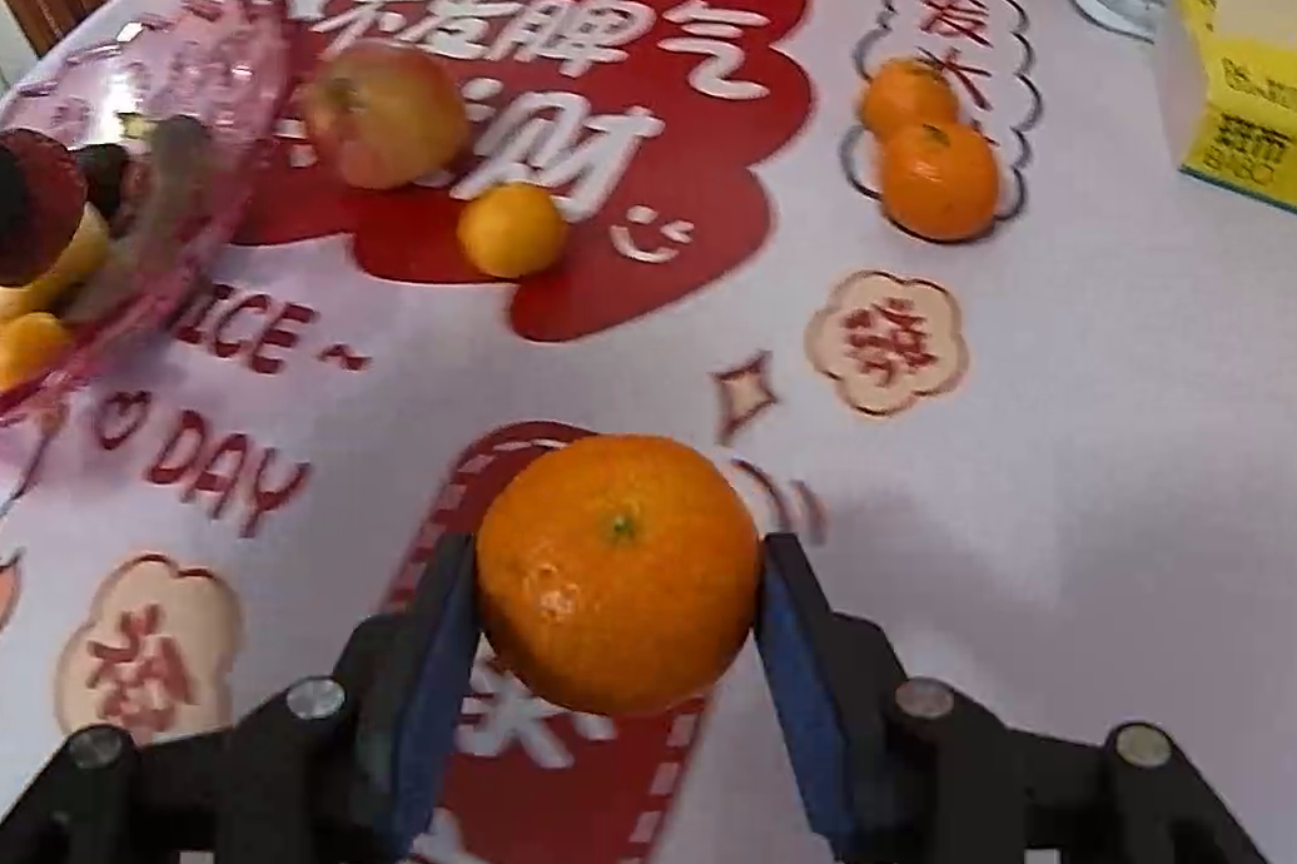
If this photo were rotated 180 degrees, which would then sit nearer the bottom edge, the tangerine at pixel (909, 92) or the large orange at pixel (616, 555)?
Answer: the tangerine
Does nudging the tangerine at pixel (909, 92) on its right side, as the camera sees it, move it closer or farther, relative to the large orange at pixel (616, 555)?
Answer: closer
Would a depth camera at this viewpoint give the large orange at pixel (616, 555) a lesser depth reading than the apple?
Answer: yes
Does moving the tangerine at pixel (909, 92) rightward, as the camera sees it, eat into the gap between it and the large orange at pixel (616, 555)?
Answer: no
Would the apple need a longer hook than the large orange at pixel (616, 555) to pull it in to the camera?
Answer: yes
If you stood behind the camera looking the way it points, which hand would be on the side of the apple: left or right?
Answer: left
